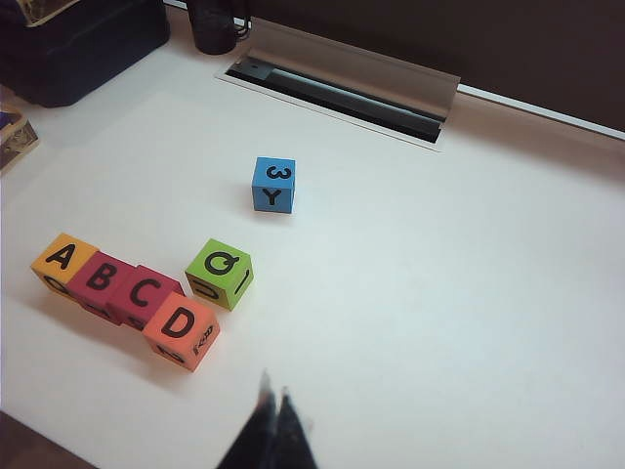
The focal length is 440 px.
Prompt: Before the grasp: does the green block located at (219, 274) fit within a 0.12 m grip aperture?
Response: yes

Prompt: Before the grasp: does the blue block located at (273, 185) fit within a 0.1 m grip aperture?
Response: yes

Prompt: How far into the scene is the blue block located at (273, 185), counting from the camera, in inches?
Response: It's about 21.7 in away.

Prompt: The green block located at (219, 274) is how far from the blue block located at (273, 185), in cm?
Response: 13.9 cm or so.

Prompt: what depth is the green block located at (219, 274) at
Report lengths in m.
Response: Around 0.473 m.

